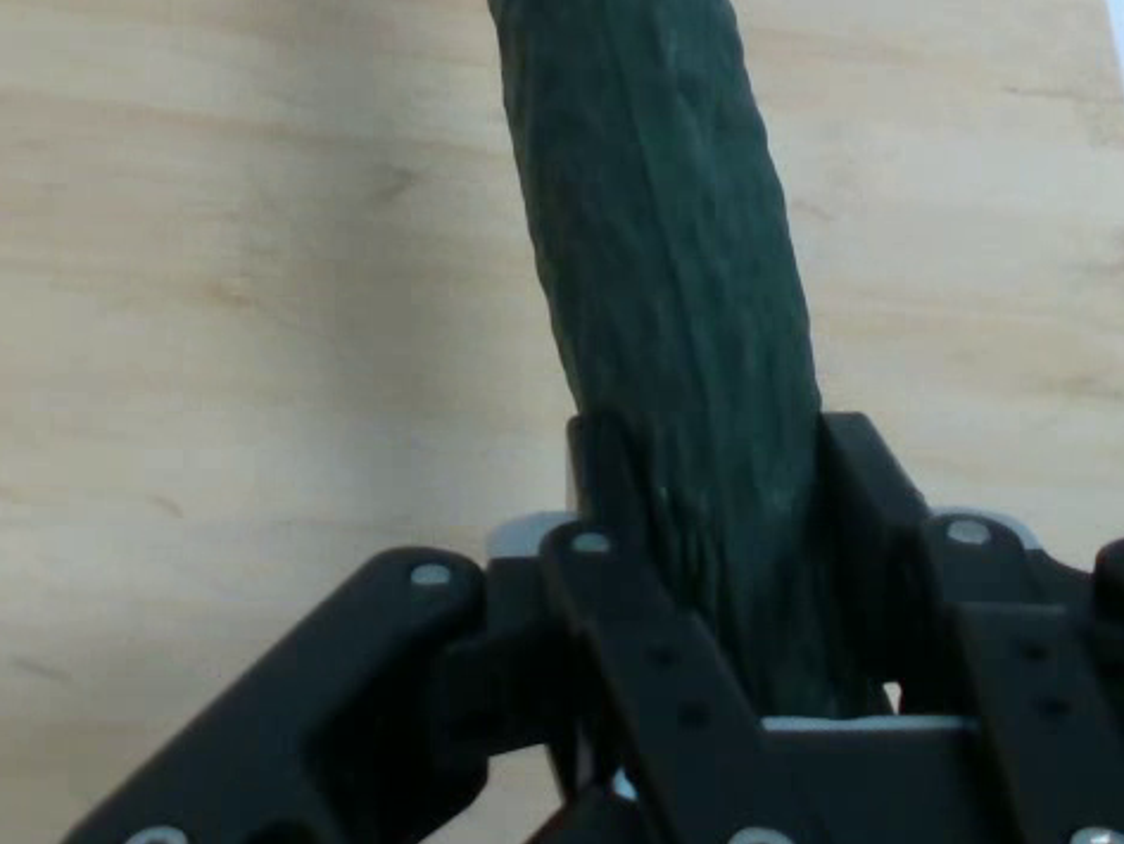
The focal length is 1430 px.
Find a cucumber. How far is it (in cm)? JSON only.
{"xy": [640, 169], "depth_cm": 18.8}
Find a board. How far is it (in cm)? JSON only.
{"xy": [84, 241], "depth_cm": 30.7}
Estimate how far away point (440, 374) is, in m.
0.31
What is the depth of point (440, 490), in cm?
29.4
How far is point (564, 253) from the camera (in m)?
0.19
